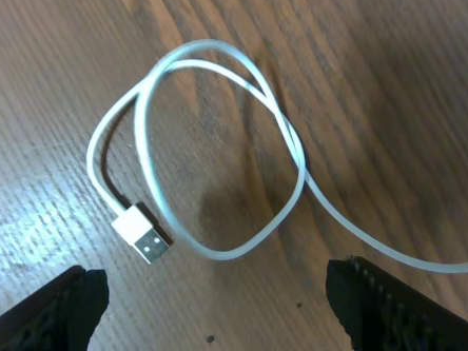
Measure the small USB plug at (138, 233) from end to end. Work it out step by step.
Real span ≈ 2.6 cm
Opposite edges: (122, 214), (159, 256)
Span in the image = √((159 - 122)² + (256 - 214)²) = 56 px
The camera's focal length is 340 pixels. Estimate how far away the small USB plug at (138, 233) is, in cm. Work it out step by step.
Depth = focal length · real span / span in the image = 340 · 2.6 / 56 = 15.8 cm
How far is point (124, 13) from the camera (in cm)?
16.1
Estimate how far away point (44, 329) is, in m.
0.067
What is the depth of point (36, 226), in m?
0.159
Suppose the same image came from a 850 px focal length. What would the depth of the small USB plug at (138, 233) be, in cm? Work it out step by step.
Depth = focal length · real span / span in the image = 850 · 2.6 / 56 = 39.5 cm
